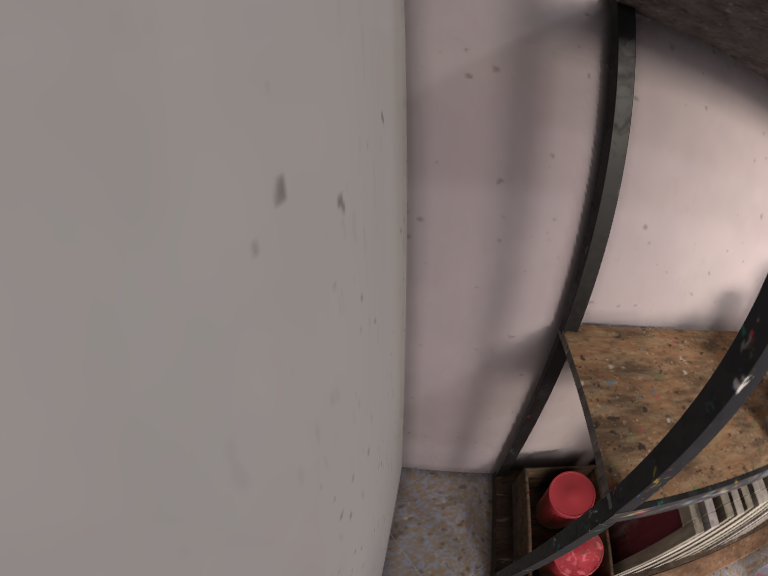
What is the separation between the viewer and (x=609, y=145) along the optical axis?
403 mm

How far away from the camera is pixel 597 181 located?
47.1 centimetres

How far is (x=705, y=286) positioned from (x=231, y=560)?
0.916m

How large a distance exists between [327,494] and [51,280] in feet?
0.726

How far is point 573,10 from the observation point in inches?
12.82

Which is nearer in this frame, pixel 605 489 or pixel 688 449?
pixel 688 449

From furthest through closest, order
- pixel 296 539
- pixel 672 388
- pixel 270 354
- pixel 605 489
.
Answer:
pixel 672 388 → pixel 605 489 → pixel 296 539 → pixel 270 354

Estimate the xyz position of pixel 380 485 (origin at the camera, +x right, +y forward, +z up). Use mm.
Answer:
(-6, 499, -339)

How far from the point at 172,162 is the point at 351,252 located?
16.9cm

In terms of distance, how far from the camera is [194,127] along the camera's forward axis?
0.067 meters

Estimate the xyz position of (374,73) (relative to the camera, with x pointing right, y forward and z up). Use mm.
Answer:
(-8, 246, 186)

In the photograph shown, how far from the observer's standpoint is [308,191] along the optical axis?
0.477 ft

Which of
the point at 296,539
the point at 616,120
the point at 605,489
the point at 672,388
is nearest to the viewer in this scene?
the point at 296,539

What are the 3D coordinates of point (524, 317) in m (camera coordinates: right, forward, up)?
(0.293, 0.647, -0.062)

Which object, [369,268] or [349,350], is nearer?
[349,350]

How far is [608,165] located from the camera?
41.9 centimetres

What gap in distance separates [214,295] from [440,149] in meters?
0.496

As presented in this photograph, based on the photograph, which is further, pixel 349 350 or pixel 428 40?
pixel 428 40

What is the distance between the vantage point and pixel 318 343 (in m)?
0.175

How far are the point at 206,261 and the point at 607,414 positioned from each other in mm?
572

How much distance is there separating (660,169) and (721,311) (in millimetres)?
465

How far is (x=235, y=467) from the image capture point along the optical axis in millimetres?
94

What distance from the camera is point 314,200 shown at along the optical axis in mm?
154
